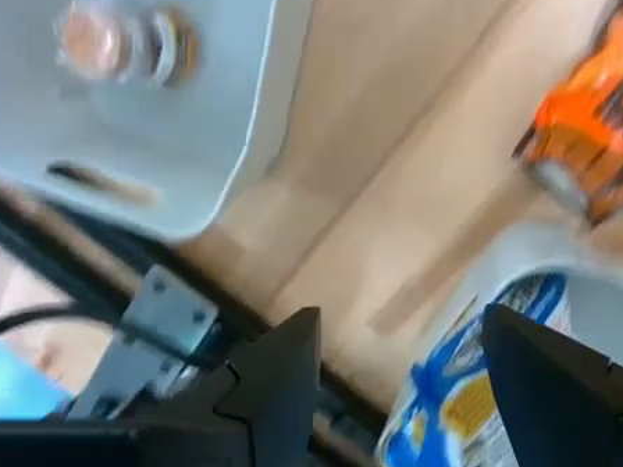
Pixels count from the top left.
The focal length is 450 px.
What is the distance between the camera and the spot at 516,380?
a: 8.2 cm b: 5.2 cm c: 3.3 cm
a

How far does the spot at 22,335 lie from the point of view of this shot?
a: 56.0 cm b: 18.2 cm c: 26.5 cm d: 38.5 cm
d

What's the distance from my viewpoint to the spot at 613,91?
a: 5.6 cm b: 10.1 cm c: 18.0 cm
c

